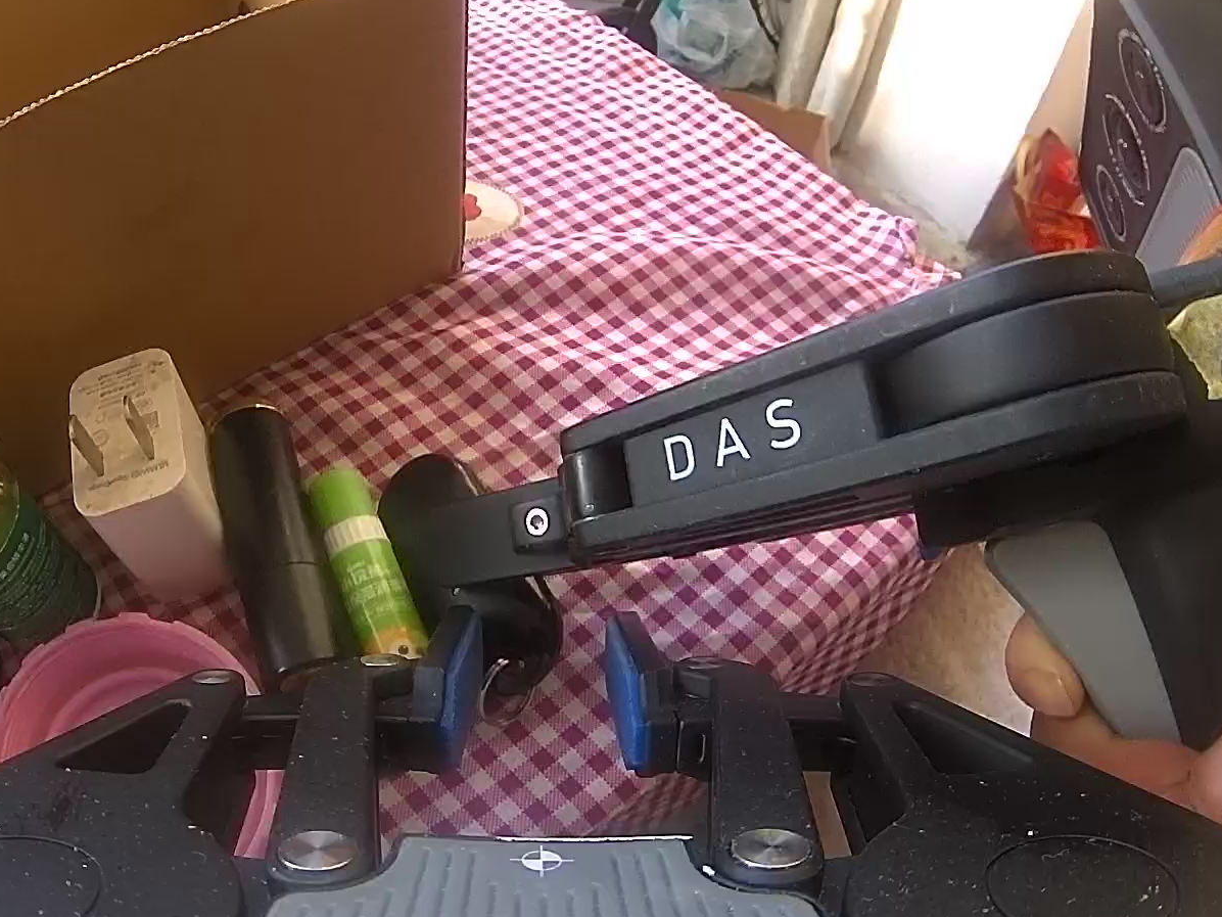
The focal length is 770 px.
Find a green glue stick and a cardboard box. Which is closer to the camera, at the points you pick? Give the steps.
Green glue stick: pixel (364, 560), depth ≈ 16.5 cm
Cardboard box: pixel (171, 112), depth ≈ 13.3 cm
Compare the depths: 13.3 < 16.5
Closer: cardboard box
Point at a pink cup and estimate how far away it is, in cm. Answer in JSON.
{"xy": [96, 667], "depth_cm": 14.6}
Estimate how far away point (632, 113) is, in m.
0.30
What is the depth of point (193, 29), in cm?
28.6
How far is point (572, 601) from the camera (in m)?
0.18
